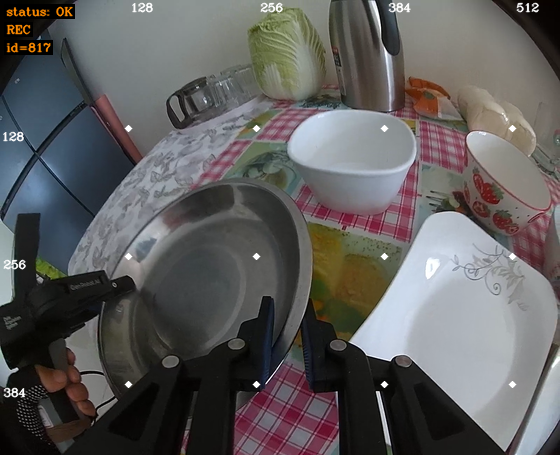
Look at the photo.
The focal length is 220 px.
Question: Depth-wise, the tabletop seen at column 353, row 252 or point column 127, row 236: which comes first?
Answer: The tabletop seen at column 353, row 252

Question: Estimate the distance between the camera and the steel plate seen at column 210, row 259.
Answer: 19.6 cm

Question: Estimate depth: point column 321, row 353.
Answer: 7.6 cm

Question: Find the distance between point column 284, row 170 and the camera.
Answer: 25.4 cm

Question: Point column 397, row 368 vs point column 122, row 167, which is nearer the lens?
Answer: Point column 397, row 368

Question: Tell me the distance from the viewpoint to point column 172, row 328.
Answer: 16.9 cm

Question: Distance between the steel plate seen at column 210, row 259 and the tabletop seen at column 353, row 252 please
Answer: 13.0 cm

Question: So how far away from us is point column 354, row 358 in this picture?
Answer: 6.8 cm

